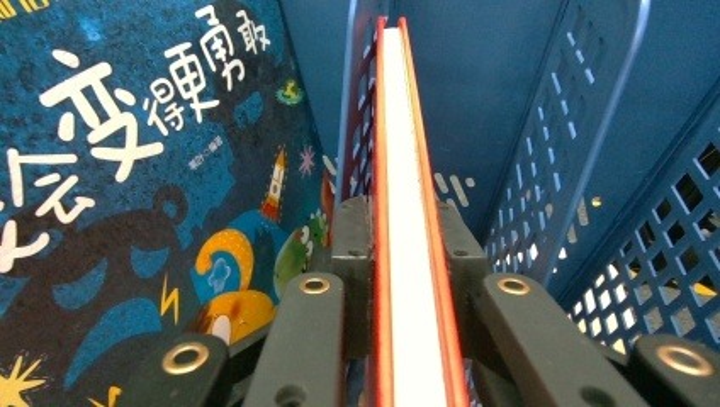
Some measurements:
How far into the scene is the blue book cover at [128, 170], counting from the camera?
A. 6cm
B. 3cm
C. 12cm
C. 12cm
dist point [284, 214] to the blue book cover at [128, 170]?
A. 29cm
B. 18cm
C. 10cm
C. 10cm
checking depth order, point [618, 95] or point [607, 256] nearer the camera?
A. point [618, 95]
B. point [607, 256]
A. point [618, 95]
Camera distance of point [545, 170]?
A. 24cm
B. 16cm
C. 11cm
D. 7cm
B. 16cm
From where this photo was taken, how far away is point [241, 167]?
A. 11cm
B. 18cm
B. 18cm
